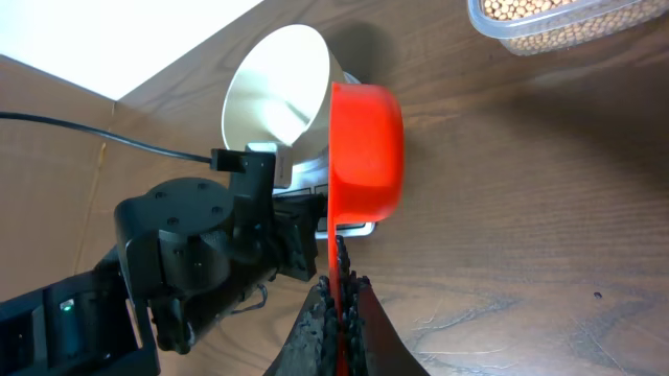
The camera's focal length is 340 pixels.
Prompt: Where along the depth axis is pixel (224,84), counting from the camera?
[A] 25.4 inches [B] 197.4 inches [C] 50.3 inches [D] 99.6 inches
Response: A

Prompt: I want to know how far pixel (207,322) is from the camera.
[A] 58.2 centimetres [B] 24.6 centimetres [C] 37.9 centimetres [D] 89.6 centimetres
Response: B

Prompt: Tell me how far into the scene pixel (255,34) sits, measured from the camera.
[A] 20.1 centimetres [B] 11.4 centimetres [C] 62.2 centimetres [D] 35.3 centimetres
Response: C

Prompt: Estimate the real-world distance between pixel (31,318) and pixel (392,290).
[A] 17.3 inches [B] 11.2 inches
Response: B

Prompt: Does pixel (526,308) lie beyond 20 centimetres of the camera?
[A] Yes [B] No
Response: A

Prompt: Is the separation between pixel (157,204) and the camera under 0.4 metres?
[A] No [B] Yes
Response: B

